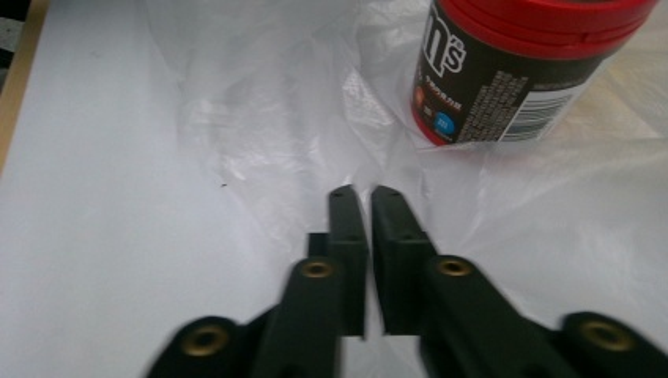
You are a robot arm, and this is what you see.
- Which of the two, point (413, 268) or point (70, 77), is further from the camera?
A) point (413, 268)
B) point (70, 77)
- B
- Say whether point (259, 111) sits closer to the lens than point (303, 18) does.
A) Yes
B) No
- A
- How much is the distance from point (337, 257) to point (303, 18)?
A) 5 cm
B) 17 cm
C) 10 cm
- B
- Tell me the distance from the camera to point (337, 257).
A) 8 cm
B) 20 cm
C) 13 cm
D) 5 cm
- A
- is point (268, 140) more distant from the lens than point (515, 112)
A) No
B) Yes
- B
